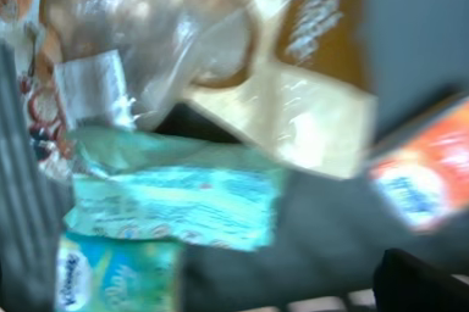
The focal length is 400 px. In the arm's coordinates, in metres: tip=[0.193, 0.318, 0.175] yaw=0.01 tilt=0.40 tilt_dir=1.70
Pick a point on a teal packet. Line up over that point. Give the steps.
Teal packet: pixel (172, 193)
Going straight down, the gripper lands at: (195, 173)
Offset right in the image ≈ -0.013 m
Offset up in the image ≈ -0.013 m
Image right, in the arm's axes = (cos(yaw), sin(yaw)) = (cos(0.01), sin(0.01)) = (1.000, 0.010)
Image up, in the arm's axes = (-sin(yaw), cos(yaw)) = (-0.010, 1.000)
Move = offset right · image right + offset up · image up = -0.013 · (1.000, 0.010) + (-0.013) · (-0.010, 1.000) = (-0.013, -0.013) m
Target = tip + move = (0.193, 0.318) + (-0.013, -0.013) = (0.180, 0.305) m
Distance to move = √((-0.013)² + (-0.013)²) = 0.018 m
Lined up already (within 0.02 m)? 0.018 < 0.02, so yes
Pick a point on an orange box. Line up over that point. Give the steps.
Orange box: pixel (458, 155)
Going straight down, the gripper lands at: (195, 173)
Offset right in the image ≈ 0.149 m
Offset up in the image ≈ 0.011 m
Image right, in the arm's axes = (cos(yaw), sin(yaw)) = (cos(0.01), sin(0.01)) = (1.000, 0.010)
Image up, in the arm's axes = (-sin(yaw), cos(yaw)) = (-0.010, 1.000)
Move = offset right · image right + offset up · image up = 0.149 · (1.000, 0.010) + 0.011 · (-0.010, 1.000) = (0.149, 0.012) m
Target = tip + move = (0.193, 0.318) + (0.149, 0.012) = (0.342, 0.330) m
Distance to move = √(0.149² + 0.012²) = 0.149 m
Lined up already (within 0.02 m)? 0.149 ≥ 0.02, so no
